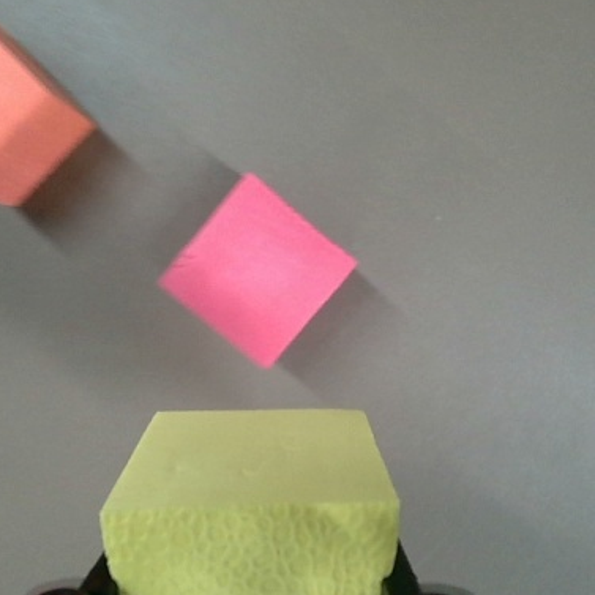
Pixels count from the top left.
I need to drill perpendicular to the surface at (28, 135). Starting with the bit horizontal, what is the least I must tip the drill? around 1 degree
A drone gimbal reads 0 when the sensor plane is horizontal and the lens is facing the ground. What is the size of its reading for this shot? around 4 degrees
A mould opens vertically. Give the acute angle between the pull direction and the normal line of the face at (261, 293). around 2 degrees
